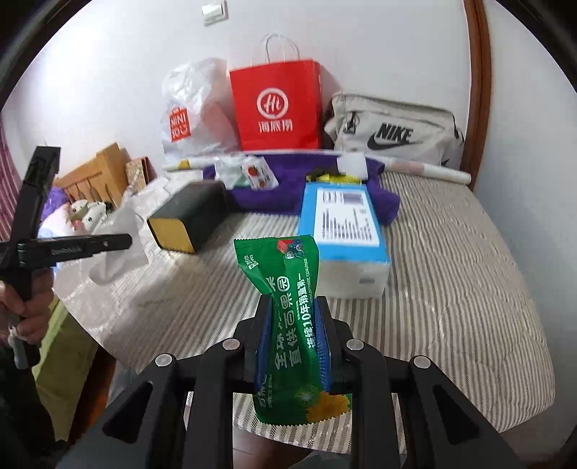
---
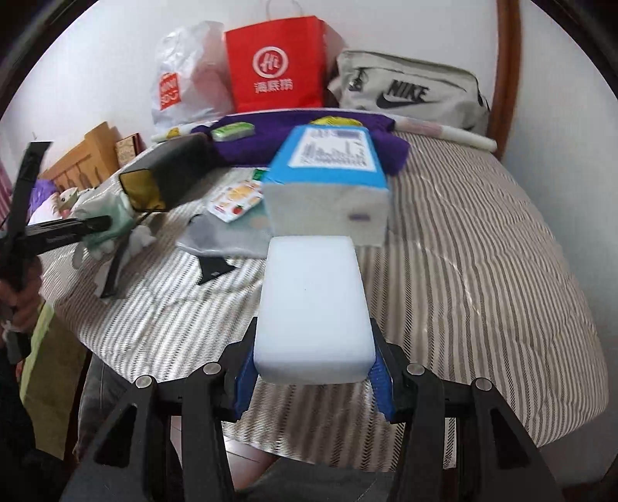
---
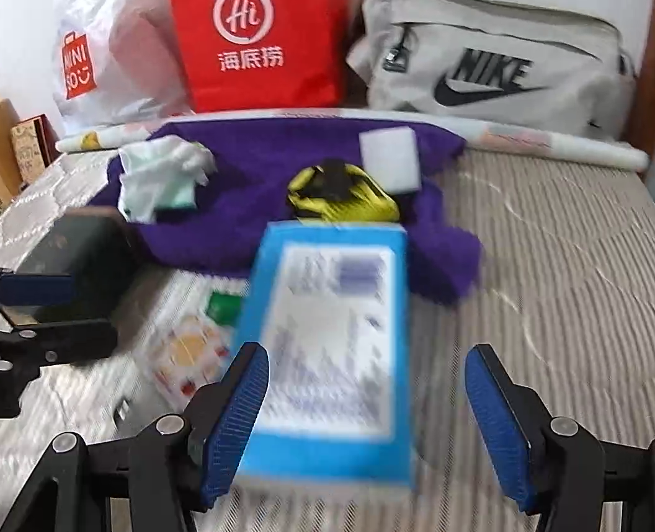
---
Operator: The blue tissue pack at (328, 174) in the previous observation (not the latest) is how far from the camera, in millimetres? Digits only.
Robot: 154
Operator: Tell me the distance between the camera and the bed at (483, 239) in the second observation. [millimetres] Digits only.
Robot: 193
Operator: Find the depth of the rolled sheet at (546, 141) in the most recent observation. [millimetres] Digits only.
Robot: 367
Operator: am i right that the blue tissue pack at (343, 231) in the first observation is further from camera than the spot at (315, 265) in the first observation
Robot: Yes
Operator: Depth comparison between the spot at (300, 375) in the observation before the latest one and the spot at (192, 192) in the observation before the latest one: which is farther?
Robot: spot at (192, 192) in the observation before the latest one
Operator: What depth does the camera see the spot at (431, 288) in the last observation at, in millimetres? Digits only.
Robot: 256
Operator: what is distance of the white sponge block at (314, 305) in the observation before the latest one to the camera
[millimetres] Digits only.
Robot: 105
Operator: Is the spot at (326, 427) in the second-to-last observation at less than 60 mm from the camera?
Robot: No
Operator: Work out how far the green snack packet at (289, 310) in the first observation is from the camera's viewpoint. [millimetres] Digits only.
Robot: 117
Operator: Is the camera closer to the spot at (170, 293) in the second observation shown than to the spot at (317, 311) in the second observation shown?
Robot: No
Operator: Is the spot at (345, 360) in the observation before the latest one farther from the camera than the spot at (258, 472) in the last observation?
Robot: No
